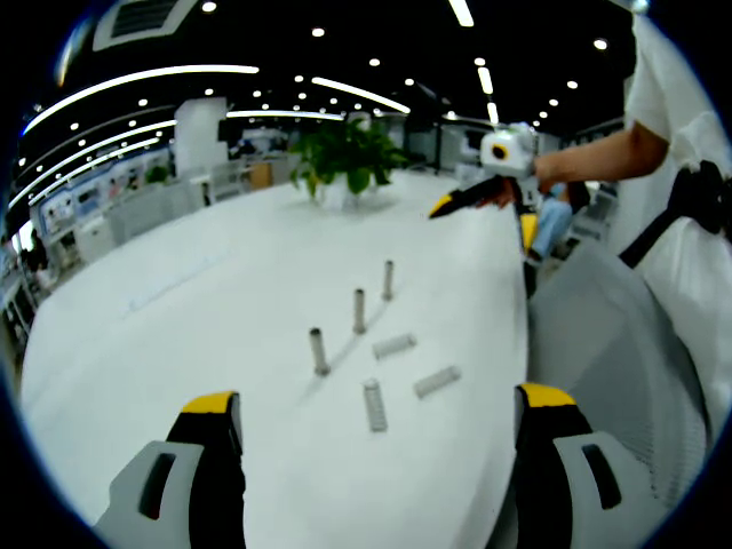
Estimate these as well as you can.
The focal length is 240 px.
| sensor-to-potted plant seen at x=349, y=160 distance | 64.0 cm |
| camera-to-pins seen at x=360, y=310 distance | 27.3 cm |
| the point at x=270, y=146 depth value | 463.0 cm |
| larger camera distance the point at x=325, y=440 or the point at x=216, y=309 | the point at x=216, y=309 |
| the point at x=381, y=111 rearward offset from the point at x=237, y=177 | 229.3 cm |
| camera depth of the point at x=431, y=361 | 25.3 cm |
| depth at the point at x=311, y=137 | 67.2 cm |
